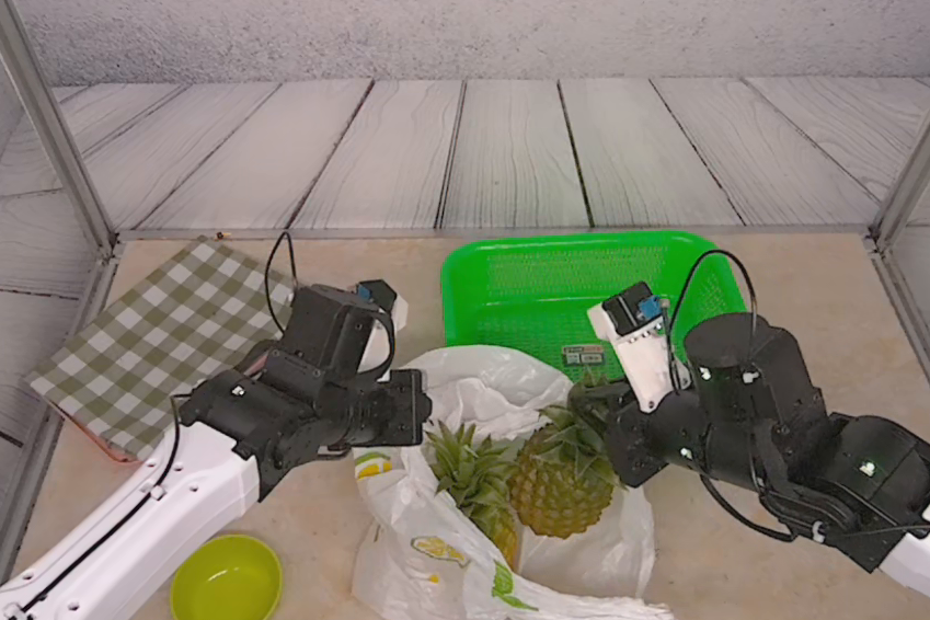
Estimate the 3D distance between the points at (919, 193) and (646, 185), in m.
0.383
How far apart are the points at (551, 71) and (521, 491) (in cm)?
56.3
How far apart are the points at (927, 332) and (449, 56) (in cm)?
77.7
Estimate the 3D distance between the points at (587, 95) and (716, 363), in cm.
65.5
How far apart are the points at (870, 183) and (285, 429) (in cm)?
101.6
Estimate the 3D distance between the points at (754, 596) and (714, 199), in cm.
59.0
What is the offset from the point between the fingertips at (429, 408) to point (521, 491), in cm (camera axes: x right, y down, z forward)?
8.8, 7.6, -2.1
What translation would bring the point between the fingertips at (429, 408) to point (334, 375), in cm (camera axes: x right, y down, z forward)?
-6.8, -5.0, -17.7
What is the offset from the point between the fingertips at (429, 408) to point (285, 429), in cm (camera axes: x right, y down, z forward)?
-9.2, -1.9, -24.7
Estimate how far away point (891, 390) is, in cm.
106.1
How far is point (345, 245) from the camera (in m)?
1.233
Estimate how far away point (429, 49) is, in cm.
105.2
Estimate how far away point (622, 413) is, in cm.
61.5
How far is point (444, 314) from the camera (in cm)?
101.8
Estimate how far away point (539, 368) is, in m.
0.874
